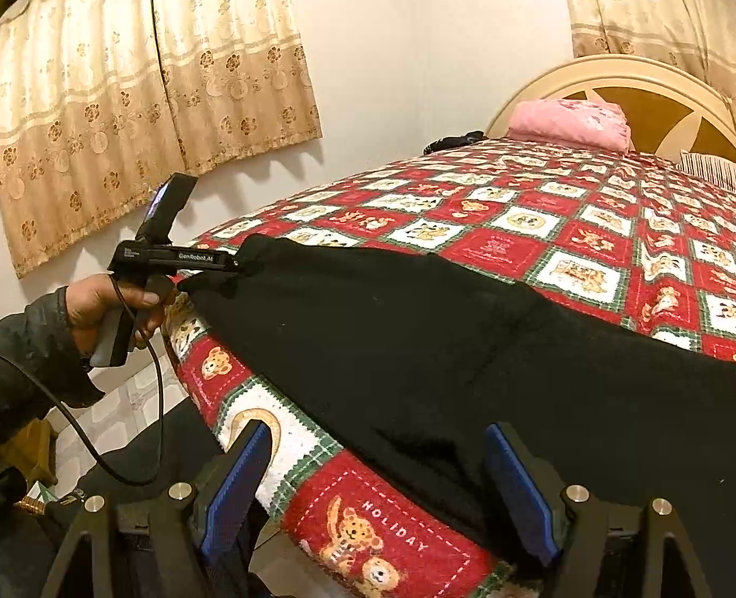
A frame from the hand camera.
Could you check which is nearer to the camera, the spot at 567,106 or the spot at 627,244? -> That's the spot at 627,244.
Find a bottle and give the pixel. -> I don't see any bottle in this image.
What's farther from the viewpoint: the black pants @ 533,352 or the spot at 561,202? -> The spot at 561,202 is further.
